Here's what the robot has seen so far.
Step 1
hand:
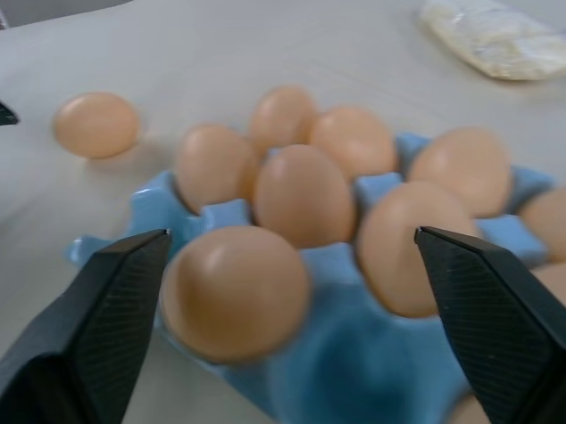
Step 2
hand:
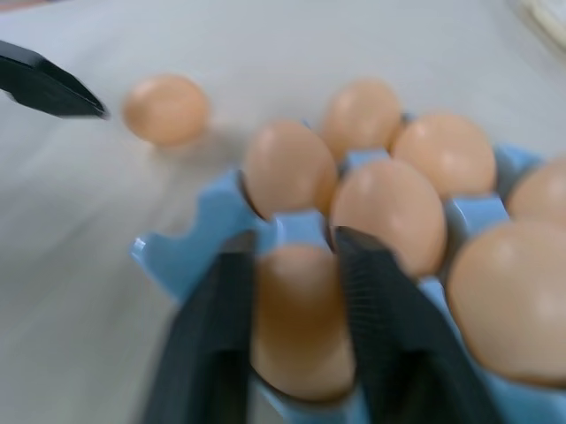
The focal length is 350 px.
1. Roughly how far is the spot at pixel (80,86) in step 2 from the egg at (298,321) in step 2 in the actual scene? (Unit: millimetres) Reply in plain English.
roughly 162 millimetres
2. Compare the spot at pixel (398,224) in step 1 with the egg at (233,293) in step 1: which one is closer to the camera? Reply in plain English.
The egg at (233,293) in step 1 sits closer.
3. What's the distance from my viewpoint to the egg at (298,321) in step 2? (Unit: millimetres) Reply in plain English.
Estimated at 85 millimetres.
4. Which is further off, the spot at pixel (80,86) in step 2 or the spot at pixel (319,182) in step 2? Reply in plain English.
Probably the spot at pixel (80,86) in step 2.
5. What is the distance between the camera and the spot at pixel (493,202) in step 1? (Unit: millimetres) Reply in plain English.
The spot at pixel (493,202) in step 1 sits about 137 millimetres away.
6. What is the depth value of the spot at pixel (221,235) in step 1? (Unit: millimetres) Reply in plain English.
Depth: 102 millimetres.
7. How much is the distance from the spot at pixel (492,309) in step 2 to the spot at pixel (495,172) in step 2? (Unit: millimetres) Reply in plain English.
Best guess: 67 millimetres.
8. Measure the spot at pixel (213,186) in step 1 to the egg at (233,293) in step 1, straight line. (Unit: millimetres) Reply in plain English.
~67 millimetres
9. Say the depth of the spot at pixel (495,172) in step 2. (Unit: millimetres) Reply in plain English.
The camera is 135 millimetres from the spot at pixel (495,172) in step 2.
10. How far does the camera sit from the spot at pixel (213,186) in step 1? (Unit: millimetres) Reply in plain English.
About 146 millimetres.
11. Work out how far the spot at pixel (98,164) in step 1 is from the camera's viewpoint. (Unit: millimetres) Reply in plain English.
Maybe 225 millimetres.
